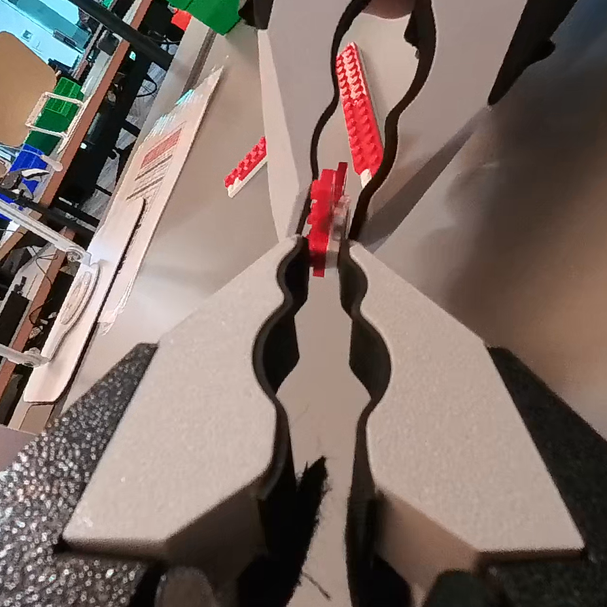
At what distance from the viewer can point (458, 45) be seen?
140 millimetres

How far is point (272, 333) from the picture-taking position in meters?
0.10

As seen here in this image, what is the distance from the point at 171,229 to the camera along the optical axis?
45.4cm

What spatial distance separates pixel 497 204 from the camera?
177 mm

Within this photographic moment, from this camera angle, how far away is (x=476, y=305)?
0.543 feet

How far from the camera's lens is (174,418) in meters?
0.08

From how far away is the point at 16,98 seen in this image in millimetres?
1869

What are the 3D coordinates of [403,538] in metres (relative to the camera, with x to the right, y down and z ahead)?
(0.013, 0.031, 0.070)

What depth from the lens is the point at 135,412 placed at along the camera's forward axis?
8.3 cm

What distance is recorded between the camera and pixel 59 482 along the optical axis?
0.07 metres
